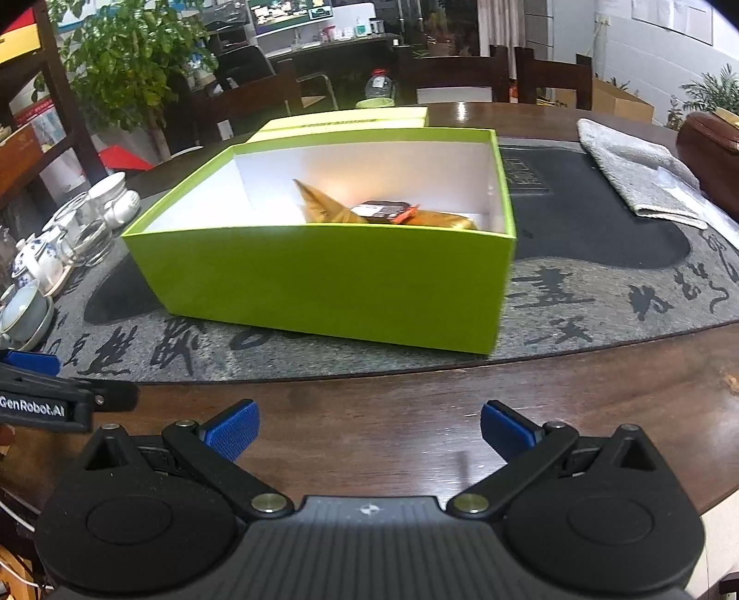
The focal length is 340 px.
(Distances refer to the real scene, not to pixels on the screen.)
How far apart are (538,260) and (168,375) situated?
327 mm

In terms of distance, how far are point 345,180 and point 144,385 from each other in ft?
0.891

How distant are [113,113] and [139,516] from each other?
1.527 meters

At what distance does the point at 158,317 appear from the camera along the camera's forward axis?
28.7 cm

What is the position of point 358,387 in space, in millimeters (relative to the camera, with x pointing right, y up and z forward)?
(-7, -43, 218)

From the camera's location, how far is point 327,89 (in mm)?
1641

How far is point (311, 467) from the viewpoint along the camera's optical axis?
0.610 feet

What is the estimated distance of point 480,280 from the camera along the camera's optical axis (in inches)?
6.77

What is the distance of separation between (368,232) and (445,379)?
0.347ft

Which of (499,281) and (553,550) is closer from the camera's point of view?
(553,550)

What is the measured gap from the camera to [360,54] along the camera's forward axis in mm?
1884

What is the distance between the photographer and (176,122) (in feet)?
4.029

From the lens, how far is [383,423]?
0.200 metres

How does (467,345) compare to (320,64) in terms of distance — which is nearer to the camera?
(467,345)

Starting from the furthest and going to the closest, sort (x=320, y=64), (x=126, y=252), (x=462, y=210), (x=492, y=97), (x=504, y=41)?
(x=504, y=41) > (x=320, y=64) > (x=492, y=97) > (x=126, y=252) > (x=462, y=210)

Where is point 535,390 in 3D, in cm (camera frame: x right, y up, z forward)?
(10.6, -4.5, 19.9)

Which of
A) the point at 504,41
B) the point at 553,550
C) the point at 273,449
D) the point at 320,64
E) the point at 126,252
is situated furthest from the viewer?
the point at 504,41

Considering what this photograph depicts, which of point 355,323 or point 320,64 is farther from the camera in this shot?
point 320,64

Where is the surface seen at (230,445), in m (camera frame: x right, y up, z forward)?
(-0.046, -0.042, 0.102)

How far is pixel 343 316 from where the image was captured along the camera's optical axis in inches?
8.64

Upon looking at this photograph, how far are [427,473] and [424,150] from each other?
267 mm

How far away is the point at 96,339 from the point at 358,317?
0.294 meters

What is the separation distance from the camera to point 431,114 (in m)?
0.558
